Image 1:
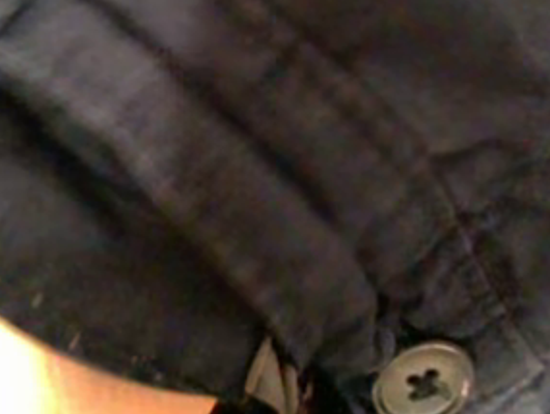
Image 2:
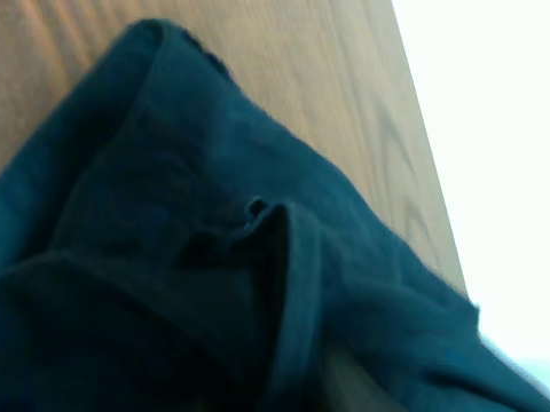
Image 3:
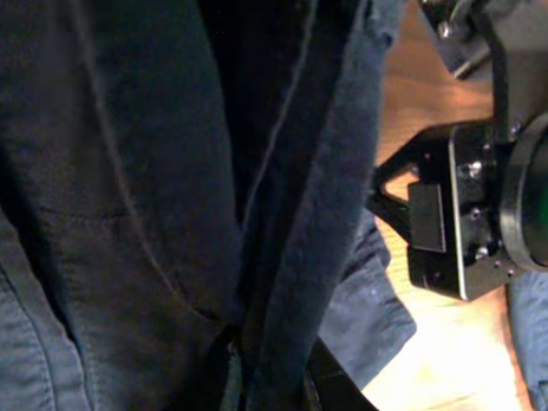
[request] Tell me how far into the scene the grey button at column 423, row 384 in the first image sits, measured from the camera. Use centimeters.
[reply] 12.0
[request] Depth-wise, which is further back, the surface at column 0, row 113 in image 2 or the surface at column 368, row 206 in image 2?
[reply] surface at column 368, row 206 in image 2
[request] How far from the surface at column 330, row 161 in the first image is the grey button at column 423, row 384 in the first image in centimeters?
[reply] 4.8
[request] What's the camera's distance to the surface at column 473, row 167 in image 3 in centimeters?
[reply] 13.9
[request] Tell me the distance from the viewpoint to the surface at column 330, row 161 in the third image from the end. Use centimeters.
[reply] 10.5
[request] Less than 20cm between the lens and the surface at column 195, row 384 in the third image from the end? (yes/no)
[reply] Yes
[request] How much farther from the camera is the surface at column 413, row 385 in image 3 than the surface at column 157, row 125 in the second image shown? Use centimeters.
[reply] 15.9
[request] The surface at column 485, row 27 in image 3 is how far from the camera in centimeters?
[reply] 14.3
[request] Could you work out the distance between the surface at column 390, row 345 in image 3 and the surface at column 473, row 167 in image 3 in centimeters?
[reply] 19.5
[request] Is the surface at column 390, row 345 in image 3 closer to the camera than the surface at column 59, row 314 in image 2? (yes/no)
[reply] No
